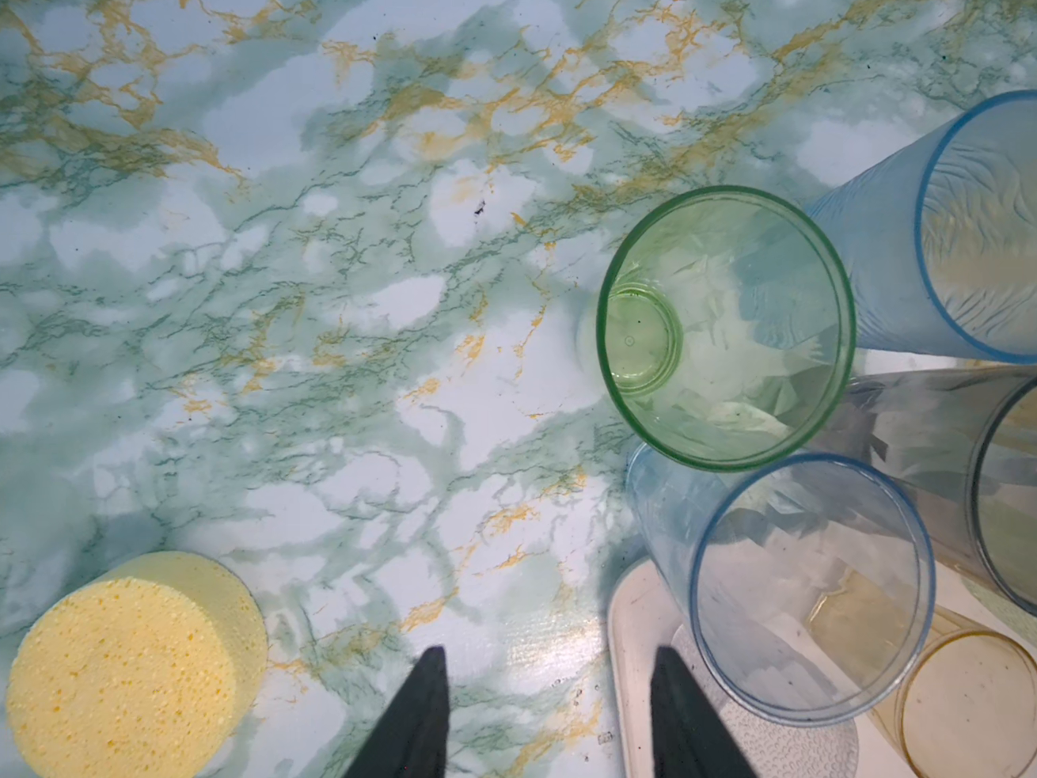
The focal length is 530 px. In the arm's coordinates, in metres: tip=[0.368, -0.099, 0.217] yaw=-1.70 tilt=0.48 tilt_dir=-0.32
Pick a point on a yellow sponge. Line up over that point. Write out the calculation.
Yellow sponge: pixel (141, 663)
Where the gripper would land: (504, 469)
Error right in the picture: about -0.174 m
Error up in the picture: about -0.078 m
Picture right, in the arm's axes = (cos(yaw), sin(yaw)) = (cos(-1.70), sin(-1.70)) = (-0.129, -0.992)
Picture up, in the arm's axes = (-sin(yaw), cos(yaw)) = (0.992, -0.129)
Move = error right * picture right + error up * picture up = -0.174 * (-0.129, -0.992) + (-0.078) * (0.992, -0.129) = (-0.055, 0.183) m
Goal = tip + move = (0.368, -0.099) + (-0.055, 0.183) = (0.313, 0.084) m
Distance to move = sqrt((-0.055)^2 + 0.183^2) = 0.191 m
Already lined up (within 0.02 m)? 0.191 >= 0.02, so no
